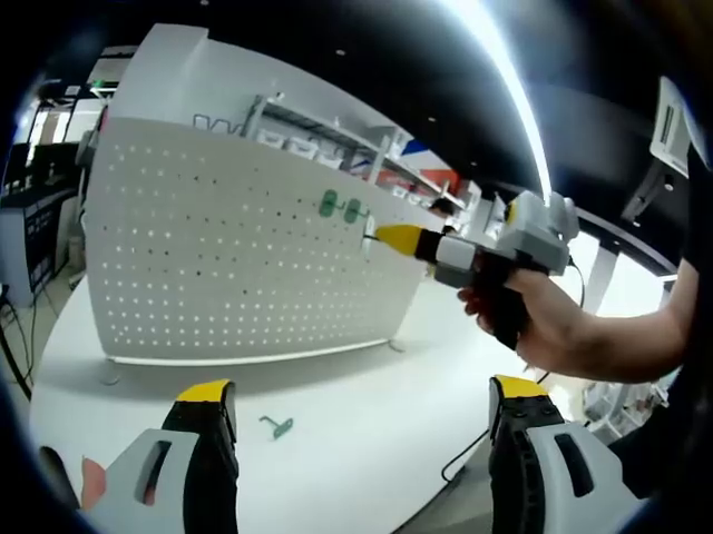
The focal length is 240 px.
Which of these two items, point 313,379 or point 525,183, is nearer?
point 313,379

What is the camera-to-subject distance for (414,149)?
11.475 feet

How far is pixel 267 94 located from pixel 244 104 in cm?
29.3

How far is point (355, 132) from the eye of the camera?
9.249 feet

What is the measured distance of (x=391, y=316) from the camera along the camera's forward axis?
0.61 metres

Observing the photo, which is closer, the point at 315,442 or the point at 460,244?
the point at 460,244

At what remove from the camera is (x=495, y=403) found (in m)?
0.08

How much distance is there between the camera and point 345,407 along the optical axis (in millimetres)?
375

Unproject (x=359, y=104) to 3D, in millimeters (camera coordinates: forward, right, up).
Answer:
(2625, -6, 2271)

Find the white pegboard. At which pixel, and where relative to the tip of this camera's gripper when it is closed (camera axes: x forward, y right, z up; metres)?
(223, 261), offset (0.173, -0.191, 0.064)

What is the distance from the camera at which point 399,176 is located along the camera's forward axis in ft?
10.95

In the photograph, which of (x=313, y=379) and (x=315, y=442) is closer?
(x=315, y=442)

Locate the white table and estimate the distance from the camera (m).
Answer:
(334, 445), 0.288 m

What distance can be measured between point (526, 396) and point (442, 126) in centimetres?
371.3

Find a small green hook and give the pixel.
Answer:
[274,425]

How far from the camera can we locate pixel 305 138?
7.974ft

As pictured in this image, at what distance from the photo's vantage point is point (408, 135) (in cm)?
292.1

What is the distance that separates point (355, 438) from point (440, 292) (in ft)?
4.11

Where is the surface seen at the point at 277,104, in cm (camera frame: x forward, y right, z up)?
(164.5, -73.4, 150.9)

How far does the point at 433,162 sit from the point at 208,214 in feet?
14.27
